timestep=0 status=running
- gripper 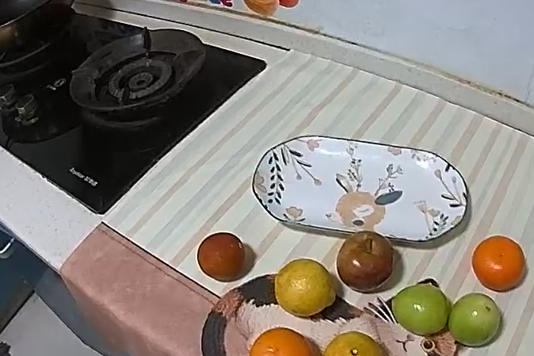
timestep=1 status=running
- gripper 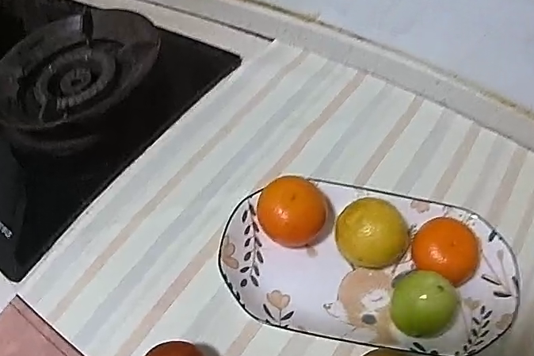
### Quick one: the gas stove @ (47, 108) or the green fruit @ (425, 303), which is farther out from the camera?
The gas stove.

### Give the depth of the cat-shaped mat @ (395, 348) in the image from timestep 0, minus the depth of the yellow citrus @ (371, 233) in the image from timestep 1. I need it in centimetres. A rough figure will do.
11 cm.

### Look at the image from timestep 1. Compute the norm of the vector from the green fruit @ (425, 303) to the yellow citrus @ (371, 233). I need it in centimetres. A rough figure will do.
Around 8 cm.

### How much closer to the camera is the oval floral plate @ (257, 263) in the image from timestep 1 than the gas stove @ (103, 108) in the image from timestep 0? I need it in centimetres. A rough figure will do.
26 cm.

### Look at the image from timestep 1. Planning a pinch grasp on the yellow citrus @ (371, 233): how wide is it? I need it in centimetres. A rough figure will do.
Around 7 cm.

